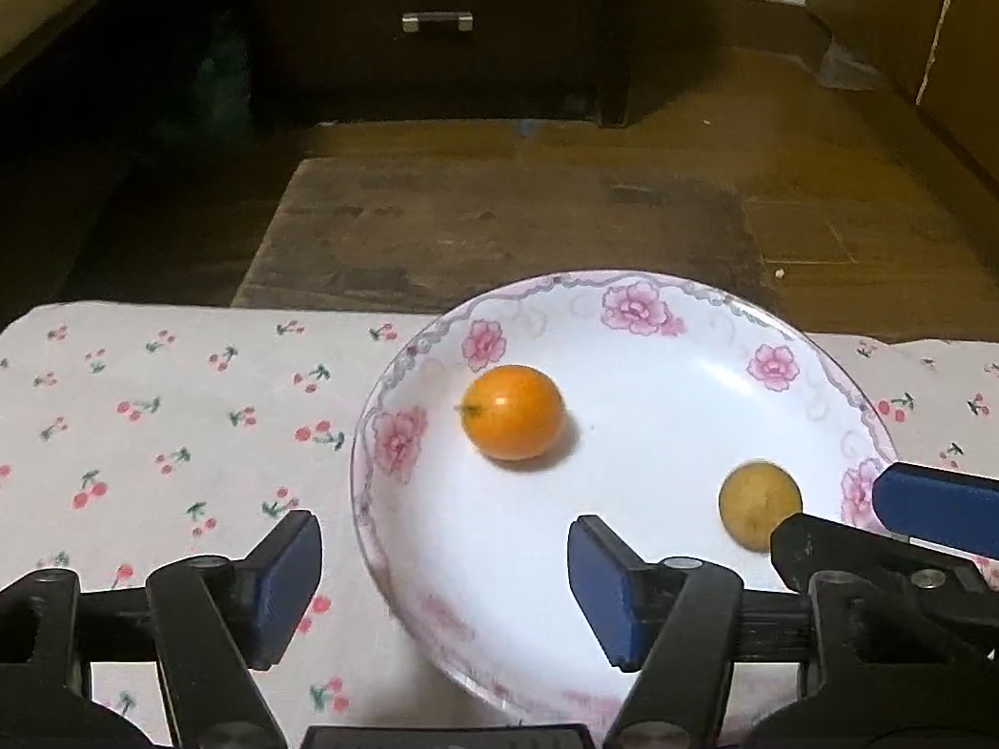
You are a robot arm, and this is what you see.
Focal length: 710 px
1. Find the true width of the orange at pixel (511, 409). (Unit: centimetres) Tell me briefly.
I'd say 3 cm.
